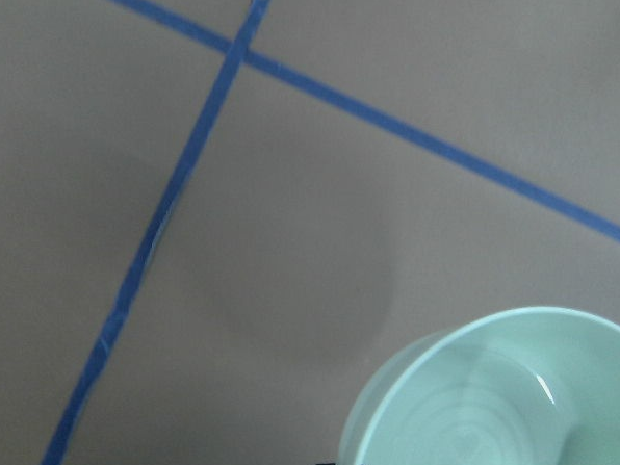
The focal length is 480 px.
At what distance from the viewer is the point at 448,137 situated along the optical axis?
0.947 feet

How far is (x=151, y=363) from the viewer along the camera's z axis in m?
0.251

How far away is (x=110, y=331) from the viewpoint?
25.0cm

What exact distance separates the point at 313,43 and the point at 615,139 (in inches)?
7.83

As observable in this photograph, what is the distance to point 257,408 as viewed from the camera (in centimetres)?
25.7

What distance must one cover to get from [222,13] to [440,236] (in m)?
0.180

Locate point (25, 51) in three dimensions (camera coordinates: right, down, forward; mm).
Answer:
(-152, -97, 256)

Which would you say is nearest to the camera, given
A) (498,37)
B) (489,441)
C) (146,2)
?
(489,441)

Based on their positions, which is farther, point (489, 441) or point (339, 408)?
point (339, 408)

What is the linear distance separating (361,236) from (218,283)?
83 mm

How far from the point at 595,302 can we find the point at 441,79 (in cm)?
16.4

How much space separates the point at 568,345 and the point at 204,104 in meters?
0.214

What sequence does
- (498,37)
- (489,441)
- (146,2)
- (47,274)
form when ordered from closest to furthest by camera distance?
(489,441), (47,274), (146,2), (498,37)

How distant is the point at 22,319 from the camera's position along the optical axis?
24.4 centimetres

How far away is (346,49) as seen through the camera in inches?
11.18

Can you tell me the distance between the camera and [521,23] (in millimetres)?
303

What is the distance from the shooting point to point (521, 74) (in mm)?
300

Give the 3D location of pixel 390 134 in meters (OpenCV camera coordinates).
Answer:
(0.047, -0.057, 0.283)

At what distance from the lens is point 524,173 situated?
0.966 feet

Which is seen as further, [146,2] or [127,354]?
[146,2]

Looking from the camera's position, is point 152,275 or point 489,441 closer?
point 489,441

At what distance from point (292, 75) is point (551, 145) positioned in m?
0.164

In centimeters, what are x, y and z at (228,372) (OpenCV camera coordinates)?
(-4.3, 7.5, 25.7)
